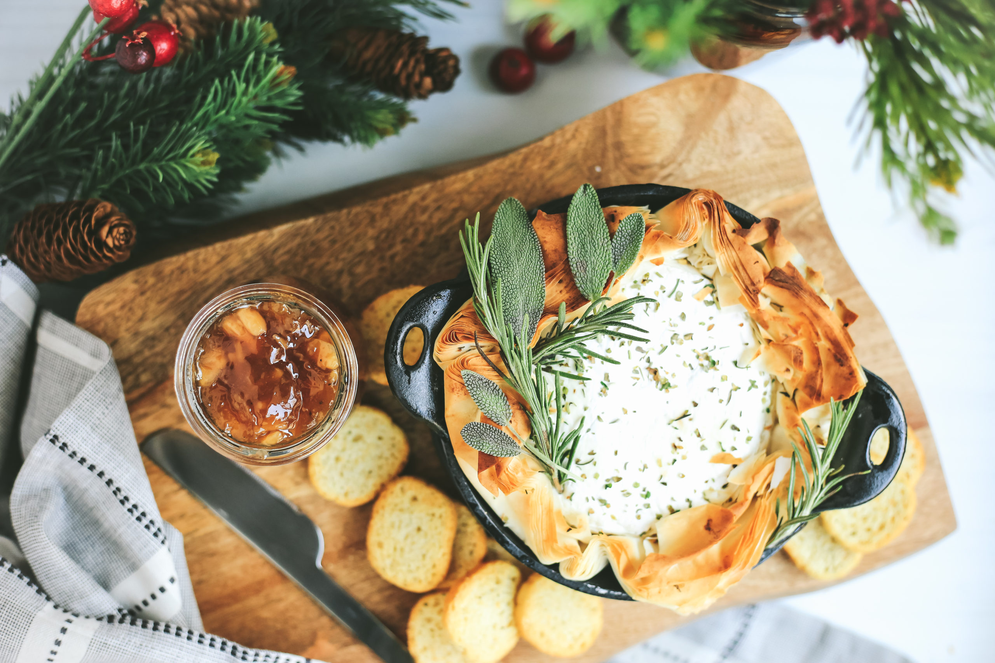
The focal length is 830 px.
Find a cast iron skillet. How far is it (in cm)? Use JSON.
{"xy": [432, 399], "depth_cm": 34.0}
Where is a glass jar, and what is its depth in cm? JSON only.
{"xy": [290, 443], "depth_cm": 34.5}
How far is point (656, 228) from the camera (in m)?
0.336
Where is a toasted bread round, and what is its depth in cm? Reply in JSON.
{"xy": [411, 535], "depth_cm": 38.7}
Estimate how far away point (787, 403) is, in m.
0.345
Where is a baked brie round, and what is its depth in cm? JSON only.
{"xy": [667, 404], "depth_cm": 33.2}
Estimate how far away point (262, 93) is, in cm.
33.5
